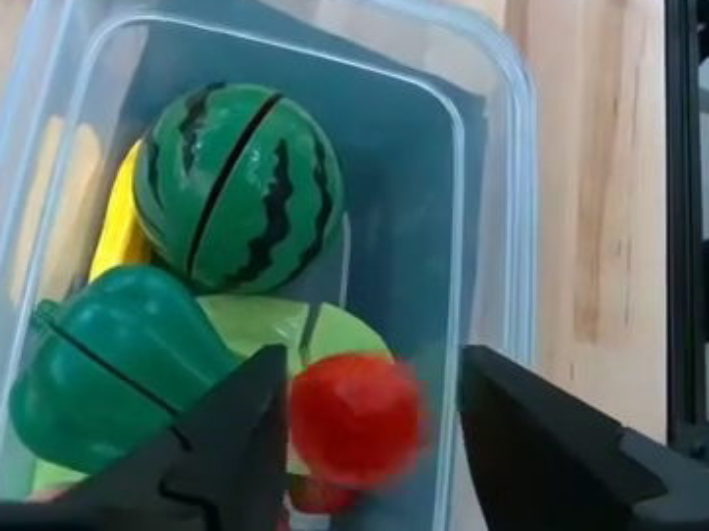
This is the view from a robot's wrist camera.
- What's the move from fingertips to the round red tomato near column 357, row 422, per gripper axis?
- Roughly 0.4 cm to the left, 2.2 cm down and 1.9 cm forward.
